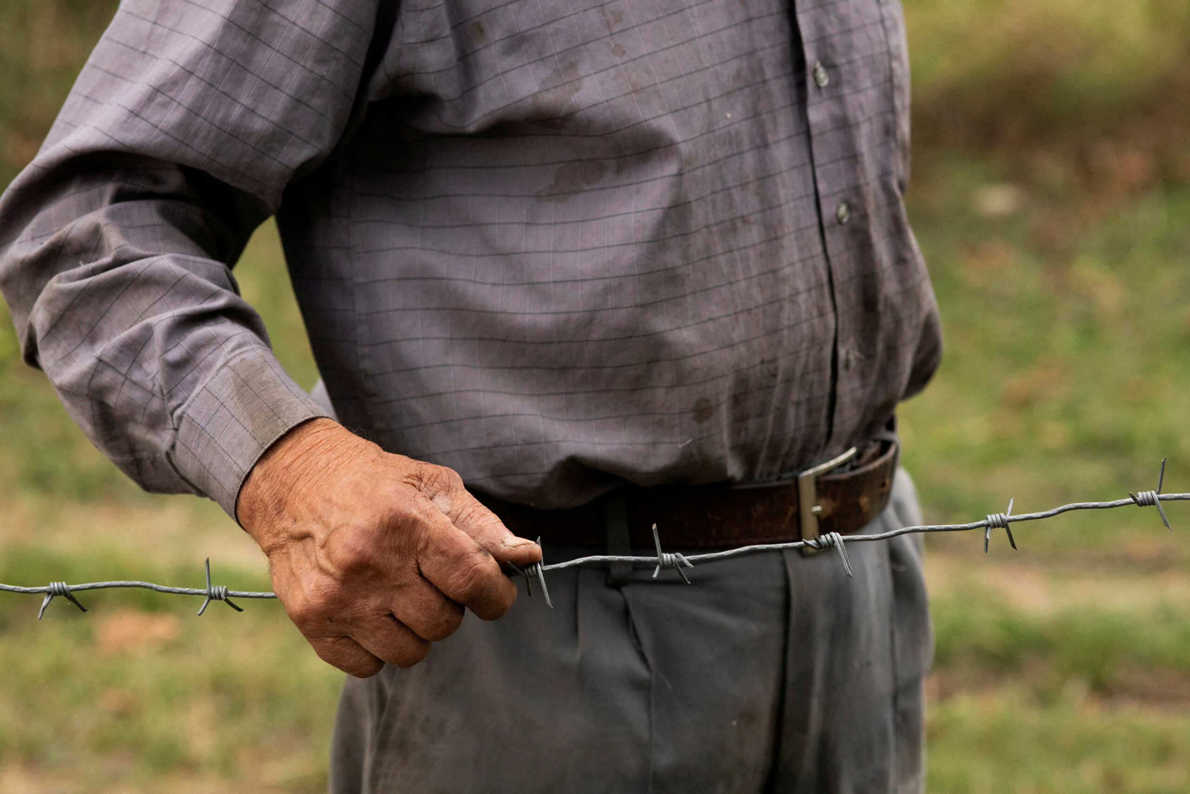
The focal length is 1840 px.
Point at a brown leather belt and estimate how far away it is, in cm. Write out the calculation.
Pixel: (726, 509)
Edges: (512, 530), (890, 490)
Size in the image = √((890 − 512)² + (530 − 490)²) = 380 px
True size ≈ 19.6 cm
Depth = focal length × true size / size in the image = 1840 × 19.6 / 380 = 94.9 cm
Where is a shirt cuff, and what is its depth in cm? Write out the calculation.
Pixel: (237, 423)
Edges: (190, 483), (280, 364)
Size in the image = √((280 − 190)² + (483 − 364)²) = 149 px
True size ≈ 6.6 cm
Depth = focal length × true size / size in the image = 1840 × 6.6 / 149 = 81.5 cm
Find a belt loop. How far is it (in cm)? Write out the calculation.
Pixel: (618, 537)
Edges: (615, 490), (620, 586)
Size in the image = √((620 − 615)² + (586 − 490)²) = 96 px
True size ≈ 4.8 cm
Depth = focal length × true size / size in the image = 1840 × 4.8 / 96 = 92.0 cm
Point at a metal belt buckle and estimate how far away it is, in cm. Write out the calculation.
Pixel: (812, 497)
Edges: (802, 554), (852, 446)
Size in the image = √((852 − 802)² + (554 − 446)²) = 119 px
True size ≈ 6.2 cm
Depth = focal length × true size / size in the image = 1840 × 6.2 / 119 = 95.9 cm
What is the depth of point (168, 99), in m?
0.84
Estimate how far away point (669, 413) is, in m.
0.91
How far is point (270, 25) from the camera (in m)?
0.85
